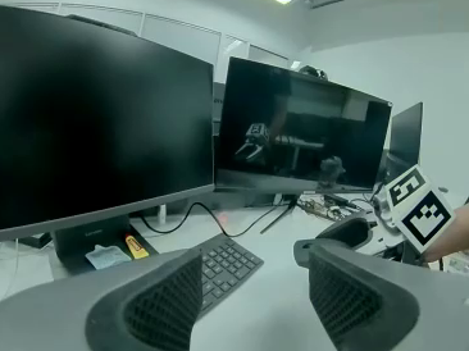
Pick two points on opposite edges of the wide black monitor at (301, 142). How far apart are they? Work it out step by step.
Physical span ≈ 35.8 cm
Edges: (294, 192), (311, 77)
Span in the image = √((311 - 294)² + (192 - 77)²) = 116 px
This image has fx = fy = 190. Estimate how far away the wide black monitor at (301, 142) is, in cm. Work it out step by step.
Depth = focal length · physical span / span in the image = 190 · 35.8 / 116 = 58.6 cm
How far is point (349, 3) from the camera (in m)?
2.809
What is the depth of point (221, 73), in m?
2.944
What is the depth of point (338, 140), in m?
0.609
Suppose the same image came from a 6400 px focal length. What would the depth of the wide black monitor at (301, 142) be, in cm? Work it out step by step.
Depth = focal length · physical span / span in the image = 6400 · 35.8 / 116 = 1975.2 cm
